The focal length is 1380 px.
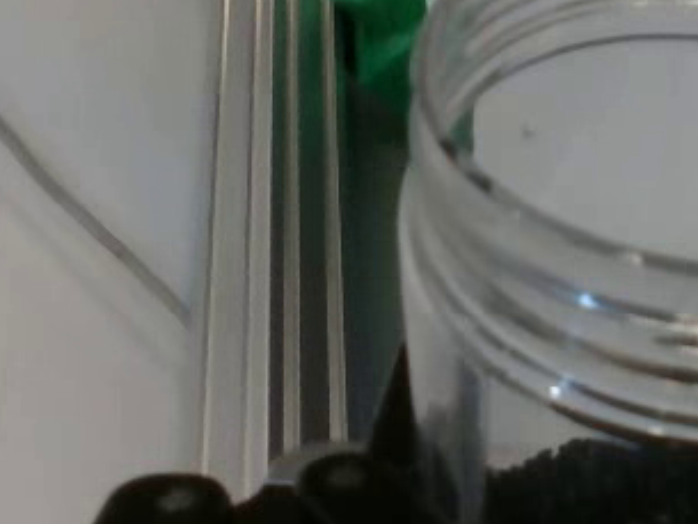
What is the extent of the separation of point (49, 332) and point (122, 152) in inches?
5.36

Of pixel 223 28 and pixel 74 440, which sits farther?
pixel 223 28

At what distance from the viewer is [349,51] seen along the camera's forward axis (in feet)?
2.79

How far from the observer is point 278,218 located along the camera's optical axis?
2.284ft

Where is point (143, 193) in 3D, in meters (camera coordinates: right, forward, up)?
(-0.113, 0.761, 0.038)

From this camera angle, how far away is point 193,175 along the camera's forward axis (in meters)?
0.79

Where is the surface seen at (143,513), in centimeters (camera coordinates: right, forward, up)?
(-2.0, 13.5, -2.4)

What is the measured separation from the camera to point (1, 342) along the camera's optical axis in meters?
0.65

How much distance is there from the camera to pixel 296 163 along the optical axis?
0.73m

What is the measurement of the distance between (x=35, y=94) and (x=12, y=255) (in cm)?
10.5

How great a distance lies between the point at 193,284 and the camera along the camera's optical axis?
73.1 centimetres

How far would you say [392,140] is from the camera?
3.177 feet

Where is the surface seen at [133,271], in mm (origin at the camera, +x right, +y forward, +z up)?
(-112, 722, -5)

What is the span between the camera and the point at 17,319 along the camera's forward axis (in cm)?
66.1

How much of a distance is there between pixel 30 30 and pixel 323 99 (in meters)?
0.17

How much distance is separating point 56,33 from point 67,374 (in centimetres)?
21.4

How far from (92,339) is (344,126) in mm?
196

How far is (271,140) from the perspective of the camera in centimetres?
72.8

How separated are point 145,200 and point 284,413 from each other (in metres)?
0.19
